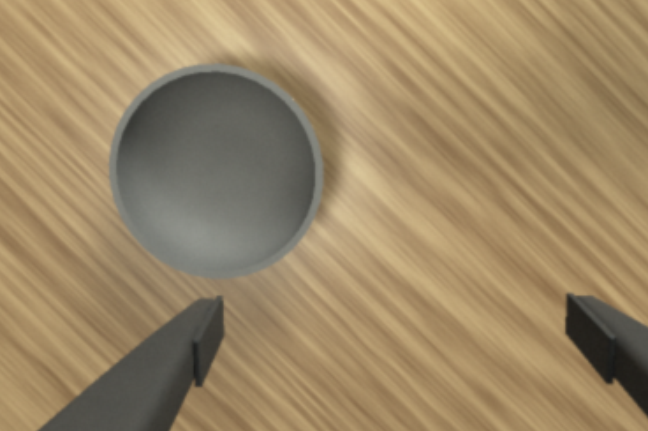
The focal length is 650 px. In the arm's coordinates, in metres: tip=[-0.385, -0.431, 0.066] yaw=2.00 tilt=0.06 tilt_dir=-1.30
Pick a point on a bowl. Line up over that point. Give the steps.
Bowl: at (215, 171)
Going straight down, the gripper lands at: (390, 190)
Offset right in the picture ≈ -0.074 m
Offset up in the picture ≈ 0.009 m
Picture right, in the arm's axes = (cos(yaw), sin(yaw)) = (cos(2.00), sin(2.00)) = (-0.416, 0.909)
Picture up, in the arm's axes = (-sin(yaw), cos(yaw)) = (-0.909, -0.416)
Move = offset right * picture right + offset up * picture up = -0.074 * (-0.416, 0.909) + 0.009 * (-0.909, -0.416) = (0.023, -0.071) m
Target = tip + move = (-0.385, -0.431) + (0.023, -0.071) = (-0.362, -0.502) m
Distance to move = sqrt(0.023^2 + (-0.071)^2) = 0.075 m
Already lined up (within 0.02 m)? 0.075 >= 0.02, so no
